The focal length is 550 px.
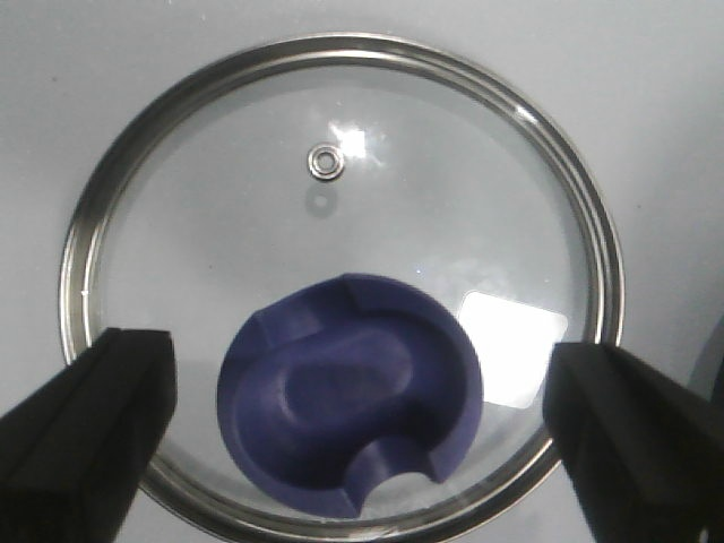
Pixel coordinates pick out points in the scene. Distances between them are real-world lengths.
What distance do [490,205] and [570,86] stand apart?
1.69 inches

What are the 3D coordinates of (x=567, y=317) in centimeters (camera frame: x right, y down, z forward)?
(6.9, 2.4, 18.8)

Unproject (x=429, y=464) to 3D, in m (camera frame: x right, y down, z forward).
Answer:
(0.016, 0.051, 0.131)

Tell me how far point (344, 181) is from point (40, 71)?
9.3cm

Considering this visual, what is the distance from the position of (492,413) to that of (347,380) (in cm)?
8.4

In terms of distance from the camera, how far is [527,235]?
0.181m

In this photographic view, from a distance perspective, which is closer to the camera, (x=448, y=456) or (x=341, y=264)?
(x=448, y=456)

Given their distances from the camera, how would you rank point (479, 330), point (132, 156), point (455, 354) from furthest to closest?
point (479, 330) > point (132, 156) > point (455, 354)

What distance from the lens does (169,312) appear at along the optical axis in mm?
179

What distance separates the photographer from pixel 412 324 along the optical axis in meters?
0.128

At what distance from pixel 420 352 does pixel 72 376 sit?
74 mm

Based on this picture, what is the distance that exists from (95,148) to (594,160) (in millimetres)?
154

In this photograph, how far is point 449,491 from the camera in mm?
201

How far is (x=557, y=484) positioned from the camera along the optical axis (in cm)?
20.4

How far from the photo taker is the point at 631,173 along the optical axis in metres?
0.179

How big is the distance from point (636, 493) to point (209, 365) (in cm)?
14.3

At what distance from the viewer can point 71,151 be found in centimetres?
16.7

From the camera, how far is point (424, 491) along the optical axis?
0.661ft

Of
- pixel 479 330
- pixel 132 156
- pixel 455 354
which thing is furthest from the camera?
pixel 479 330

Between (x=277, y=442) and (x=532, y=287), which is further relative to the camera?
(x=532, y=287)

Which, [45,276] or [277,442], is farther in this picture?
[45,276]

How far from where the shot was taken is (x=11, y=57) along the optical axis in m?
0.160

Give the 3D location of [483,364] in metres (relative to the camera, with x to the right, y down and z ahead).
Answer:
(0.041, 0.041, 0.190)
